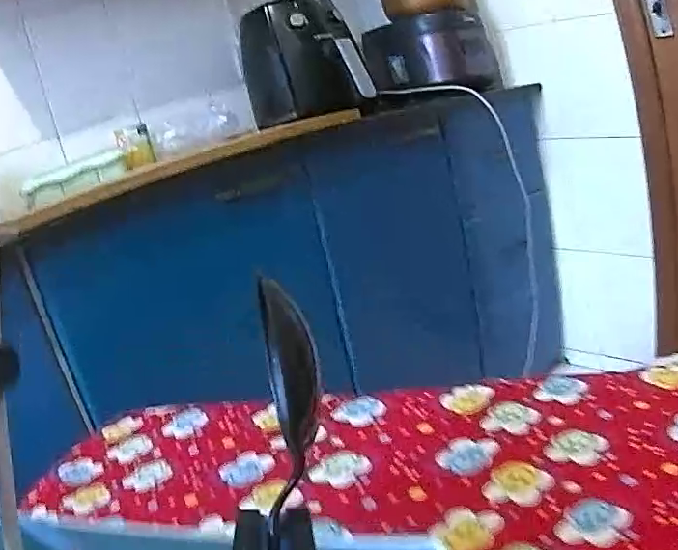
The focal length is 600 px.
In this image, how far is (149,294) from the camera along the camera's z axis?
80.6 cm

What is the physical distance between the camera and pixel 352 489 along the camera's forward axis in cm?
36.9

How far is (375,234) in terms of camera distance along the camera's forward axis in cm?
109.6

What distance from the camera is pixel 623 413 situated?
1.237ft

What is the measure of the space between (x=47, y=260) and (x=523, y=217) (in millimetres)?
1121

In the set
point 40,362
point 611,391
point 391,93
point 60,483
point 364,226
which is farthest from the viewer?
point 391,93

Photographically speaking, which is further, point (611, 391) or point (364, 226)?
point (364, 226)

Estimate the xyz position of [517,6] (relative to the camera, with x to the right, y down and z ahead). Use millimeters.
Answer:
(466, -701, 1368)

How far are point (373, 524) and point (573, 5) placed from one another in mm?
1356

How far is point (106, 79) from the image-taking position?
1234mm

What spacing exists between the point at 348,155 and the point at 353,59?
28.5 cm

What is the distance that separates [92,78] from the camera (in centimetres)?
121.2

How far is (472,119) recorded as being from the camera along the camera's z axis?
1.27m

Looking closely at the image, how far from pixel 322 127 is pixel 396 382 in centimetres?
52.2

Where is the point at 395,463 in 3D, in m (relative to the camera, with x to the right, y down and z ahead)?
(0.040, 0.126, 0.385)

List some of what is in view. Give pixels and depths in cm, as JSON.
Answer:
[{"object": "dark spoon", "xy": [292, 372], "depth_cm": 12.4}, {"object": "desk", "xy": [604, 479], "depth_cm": 31.8}]

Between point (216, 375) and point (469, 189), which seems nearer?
point (216, 375)

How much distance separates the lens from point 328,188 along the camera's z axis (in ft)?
3.33
